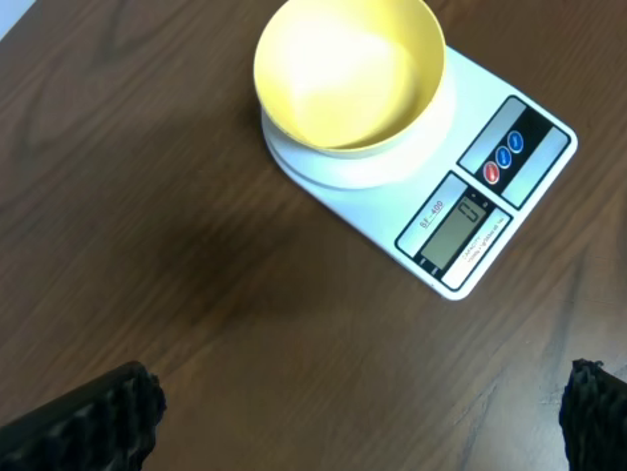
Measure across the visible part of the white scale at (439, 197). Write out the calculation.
Real span ~ 15.1 cm
Edges: (351, 223), (472, 62)
Span in the image = sqrt((472 - 351)**2 + (223 - 62)**2) = 201 px
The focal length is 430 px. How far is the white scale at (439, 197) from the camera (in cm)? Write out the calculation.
Depth = focal length * real span / span in the image = 430 * 15.1 / 201 = 32.3 cm
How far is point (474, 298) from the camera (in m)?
0.308
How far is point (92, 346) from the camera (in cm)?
33.2
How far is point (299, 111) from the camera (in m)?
0.302
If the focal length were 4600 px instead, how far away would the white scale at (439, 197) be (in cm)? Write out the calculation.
Depth = focal length * real span / span in the image = 4600 * 15.1 / 201 = 345.6 cm
